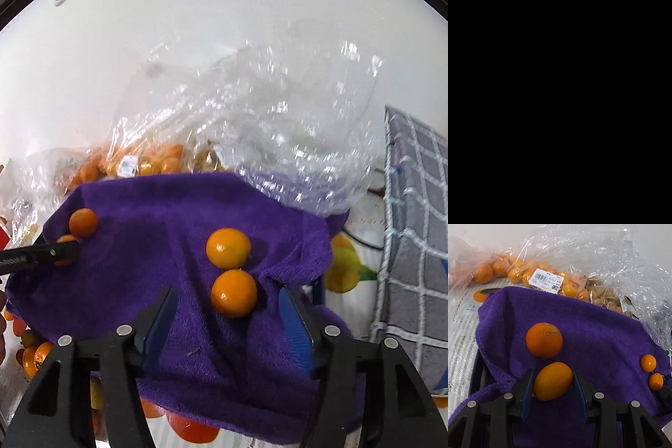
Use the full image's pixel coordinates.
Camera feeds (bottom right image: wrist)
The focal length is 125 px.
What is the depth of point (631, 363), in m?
0.180
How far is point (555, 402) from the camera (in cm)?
12.0
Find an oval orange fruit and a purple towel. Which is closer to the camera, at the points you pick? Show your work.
Oval orange fruit: at (553, 380), depth ~ 10.7 cm
Purple towel: at (595, 332), depth ~ 19.9 cm
Comparison: 10.7 < 19.9
Closer: oval orange fruit
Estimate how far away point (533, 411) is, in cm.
10.9
